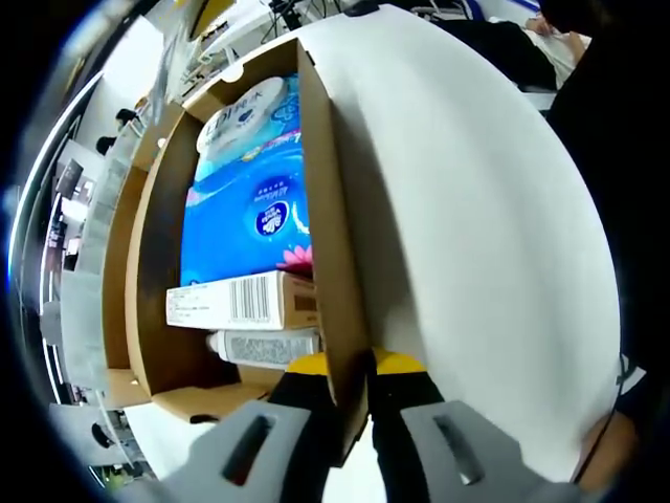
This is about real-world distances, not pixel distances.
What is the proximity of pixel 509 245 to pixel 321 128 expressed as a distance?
16.2 cm

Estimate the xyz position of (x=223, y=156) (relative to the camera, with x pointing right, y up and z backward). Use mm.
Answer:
(-106, 84, -155)

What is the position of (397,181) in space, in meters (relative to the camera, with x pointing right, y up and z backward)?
(0.040, 0.058, -0.168)

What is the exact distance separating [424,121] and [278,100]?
0.441 feet

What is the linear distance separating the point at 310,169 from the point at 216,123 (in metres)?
0.164

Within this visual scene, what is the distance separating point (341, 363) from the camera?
84 millimetres

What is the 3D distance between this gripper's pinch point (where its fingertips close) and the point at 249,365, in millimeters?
75

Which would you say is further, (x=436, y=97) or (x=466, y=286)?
(x=436, y=97)

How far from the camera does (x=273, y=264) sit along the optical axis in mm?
117

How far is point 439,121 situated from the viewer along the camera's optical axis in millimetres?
171

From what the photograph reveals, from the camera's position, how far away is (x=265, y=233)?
0.117 metres

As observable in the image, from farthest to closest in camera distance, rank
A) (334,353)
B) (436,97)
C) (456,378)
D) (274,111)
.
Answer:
(436,97) > (274,111) > (456,378) > (334,353)

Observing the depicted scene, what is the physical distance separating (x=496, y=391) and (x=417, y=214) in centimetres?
14.9

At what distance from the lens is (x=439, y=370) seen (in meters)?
0.128

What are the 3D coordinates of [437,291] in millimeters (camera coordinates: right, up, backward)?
(61, -26, -142)

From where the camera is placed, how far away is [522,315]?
11.8 centimetres

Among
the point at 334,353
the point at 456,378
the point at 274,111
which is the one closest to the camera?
the point at 334,353

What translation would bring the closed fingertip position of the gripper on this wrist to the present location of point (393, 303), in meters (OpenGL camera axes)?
(0.034, 0.017, -0.024)

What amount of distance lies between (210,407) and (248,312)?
0.074 metres

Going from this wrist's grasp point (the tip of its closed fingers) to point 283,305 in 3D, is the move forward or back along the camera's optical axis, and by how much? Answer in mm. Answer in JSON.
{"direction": "back", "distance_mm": 23}

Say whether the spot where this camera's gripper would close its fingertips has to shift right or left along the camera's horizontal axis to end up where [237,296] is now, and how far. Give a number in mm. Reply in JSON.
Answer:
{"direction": "left", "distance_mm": 57}

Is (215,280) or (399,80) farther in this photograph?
(399,80)

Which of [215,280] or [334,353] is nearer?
[334,353]

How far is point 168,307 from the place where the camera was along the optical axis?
12.9 centimetres

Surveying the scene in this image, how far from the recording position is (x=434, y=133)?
16.9 centimetres

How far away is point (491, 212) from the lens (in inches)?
5.57

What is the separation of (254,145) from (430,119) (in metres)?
0.161
